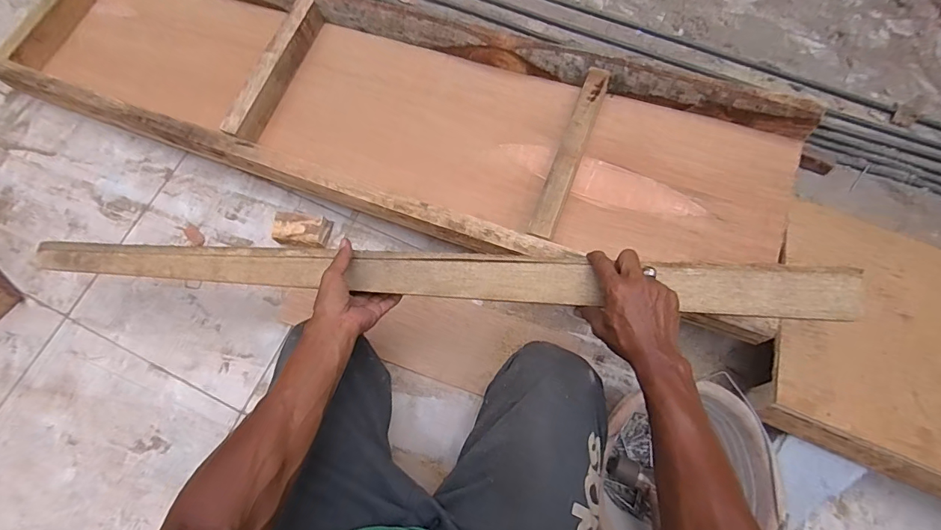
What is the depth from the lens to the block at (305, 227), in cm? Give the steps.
Edges: (272, 225), (331, 232)
Physical span across the view: about 11.6 cm
Apparent span = sqrt((331 - 272)^2 + (232 - 225)^2) = 59 px
Focal length: about 440 px
Depth = focal length * physical span / apparent span = 440 * 11.6 / 59 = 86.5 cm
